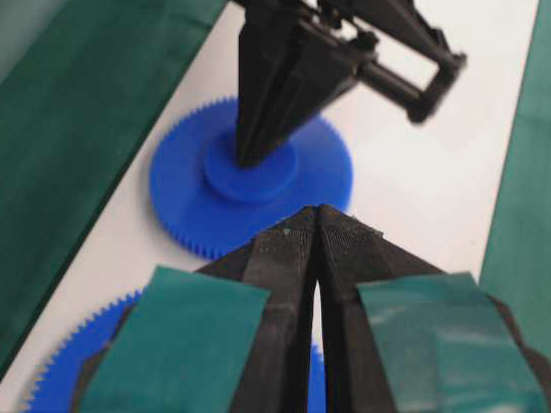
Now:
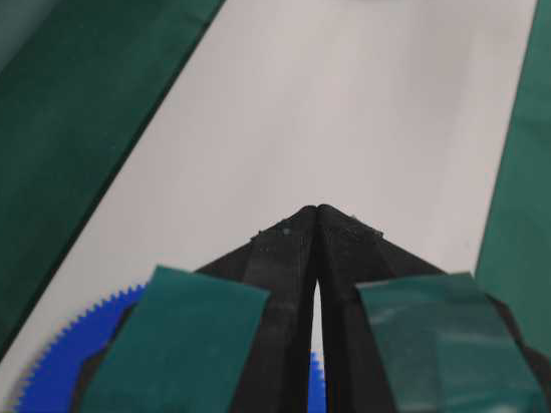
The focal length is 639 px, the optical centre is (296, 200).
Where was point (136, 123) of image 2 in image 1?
[142, 126]
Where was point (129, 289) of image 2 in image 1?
[136, 291]
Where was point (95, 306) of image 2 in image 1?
[103, 309]
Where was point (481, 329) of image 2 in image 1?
on the gripper
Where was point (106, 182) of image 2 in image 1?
[113, 185]
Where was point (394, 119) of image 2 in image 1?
[399, 120]
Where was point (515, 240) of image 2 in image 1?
[521, 240]
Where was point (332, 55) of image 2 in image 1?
hidden
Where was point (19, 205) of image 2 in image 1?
[25, 209]
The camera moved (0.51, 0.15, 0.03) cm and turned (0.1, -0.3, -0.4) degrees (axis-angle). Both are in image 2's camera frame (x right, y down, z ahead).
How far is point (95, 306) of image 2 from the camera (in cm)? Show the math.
Match in image 1: (103, 309)
Lens distortion: small
Without the rotation = (103, 309) rotated by (-0.1, 0.3, 0.4) degrees = (106, 309)
Disparity in x = 106 − 95 = 11 px
Pixels from centre = 106 − 296 = -190 px
Depth = (focal length × move right − pixels from centre × move ahead) ÷ disparity = (639 × 0.51 − (-190) × 0.03) ÷ 11 = (325.89 − (-5.7)) ÷ 11 = 331.59 ÷ 11 = 30.1 cm
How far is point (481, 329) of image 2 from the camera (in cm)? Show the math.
Match in image 1: it moves with the camera, so can't triangulate
Estimated depth ≈ 7.8 cm
